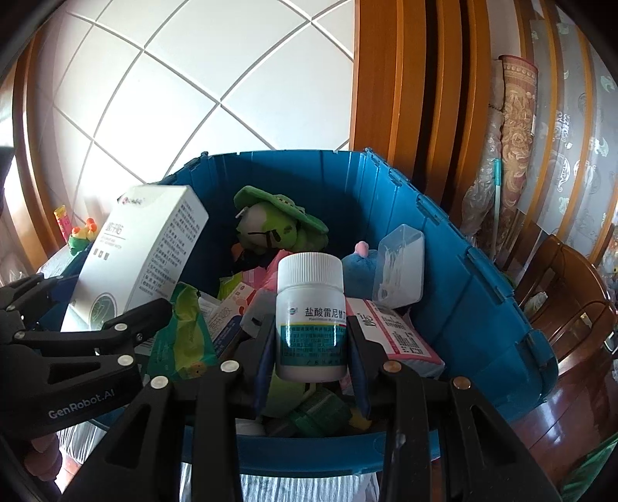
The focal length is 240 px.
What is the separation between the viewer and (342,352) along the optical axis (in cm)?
9.5

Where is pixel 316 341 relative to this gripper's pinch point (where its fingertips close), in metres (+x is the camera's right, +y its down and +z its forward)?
(0.002, -0.004, -0.038)

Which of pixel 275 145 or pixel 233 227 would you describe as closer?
pixel 233 227

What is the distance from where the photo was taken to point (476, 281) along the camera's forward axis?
0.536 ft

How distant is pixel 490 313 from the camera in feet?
0.465

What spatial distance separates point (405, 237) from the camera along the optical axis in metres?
0.264

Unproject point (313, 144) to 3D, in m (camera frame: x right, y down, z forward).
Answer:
(0.016, -0.399, 0.743)

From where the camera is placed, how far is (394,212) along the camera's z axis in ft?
1.128

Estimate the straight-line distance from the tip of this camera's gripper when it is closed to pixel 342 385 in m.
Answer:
0.082

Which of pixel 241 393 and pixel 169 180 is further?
pixel 169 180

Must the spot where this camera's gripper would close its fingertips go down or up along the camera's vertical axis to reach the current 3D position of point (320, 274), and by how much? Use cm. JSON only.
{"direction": "up", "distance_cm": 3.1}

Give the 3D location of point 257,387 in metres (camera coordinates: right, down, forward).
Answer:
(-0.016, 0.041, 0.068)

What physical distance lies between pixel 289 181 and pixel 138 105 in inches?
26.72

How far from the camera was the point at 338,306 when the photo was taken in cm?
10.3

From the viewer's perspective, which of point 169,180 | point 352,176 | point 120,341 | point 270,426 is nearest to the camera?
point 120,341

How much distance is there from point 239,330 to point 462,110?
90.3 cm

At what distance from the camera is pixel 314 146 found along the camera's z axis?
0.749 m

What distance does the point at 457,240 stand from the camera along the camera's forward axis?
195 mm

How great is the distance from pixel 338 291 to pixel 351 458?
0.076 meters

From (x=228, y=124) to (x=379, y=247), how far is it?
683 millimetres

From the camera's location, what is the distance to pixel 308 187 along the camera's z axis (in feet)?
1.823

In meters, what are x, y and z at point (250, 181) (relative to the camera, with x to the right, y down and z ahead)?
(-0.142, -0.193, 0.543)

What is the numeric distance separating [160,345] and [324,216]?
0.501 metres

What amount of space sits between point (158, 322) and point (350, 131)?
0.738m

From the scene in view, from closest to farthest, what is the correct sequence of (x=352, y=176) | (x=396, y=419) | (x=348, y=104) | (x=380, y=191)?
(x=396, y=419) → (x=380, y=191) → (x=352, y=176) → (x=348, y=104)

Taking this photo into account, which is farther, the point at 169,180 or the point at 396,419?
the point at 169,180

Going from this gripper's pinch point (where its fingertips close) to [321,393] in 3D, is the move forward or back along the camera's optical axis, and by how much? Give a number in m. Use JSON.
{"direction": "forward", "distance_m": 0.047}
